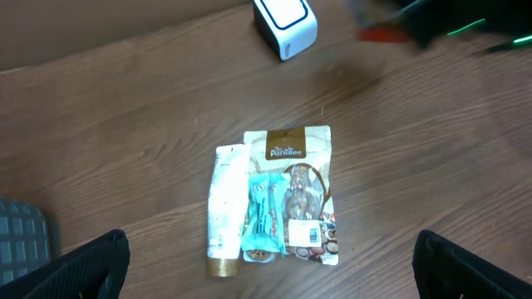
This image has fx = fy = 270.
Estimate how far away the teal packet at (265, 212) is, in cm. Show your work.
Actual size ≈ 12.1 cm
Edges: (263, 250), (268, 173)
Apparent size = sqrt((268 - 263)^2 + (250 - 173)^2) = 77 px
Depth = focal length * actual size / apparent size = 270 * 12.1 / 77 = 42.4 cm
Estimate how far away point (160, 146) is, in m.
0.506
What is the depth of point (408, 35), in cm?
29.1
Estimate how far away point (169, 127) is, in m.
0.517
